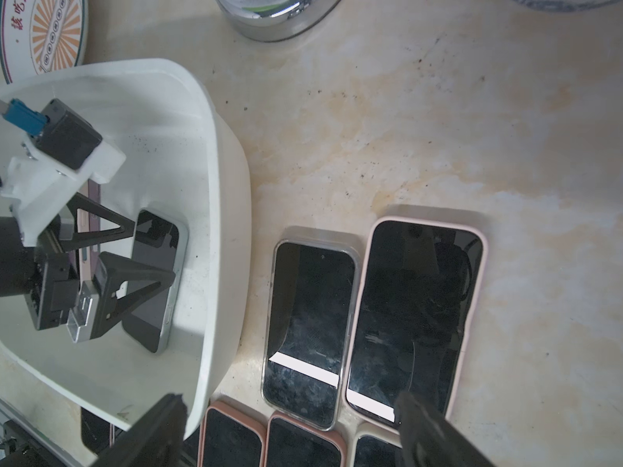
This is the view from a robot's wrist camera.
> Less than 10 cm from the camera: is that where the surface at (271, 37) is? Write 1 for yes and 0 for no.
0
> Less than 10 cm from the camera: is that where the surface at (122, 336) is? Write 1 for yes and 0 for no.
0
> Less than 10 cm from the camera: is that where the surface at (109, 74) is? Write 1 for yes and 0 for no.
0
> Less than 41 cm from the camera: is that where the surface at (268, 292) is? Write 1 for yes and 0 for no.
1
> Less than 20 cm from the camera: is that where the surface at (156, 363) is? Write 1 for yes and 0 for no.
0
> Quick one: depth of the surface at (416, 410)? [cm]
8.2 cm.
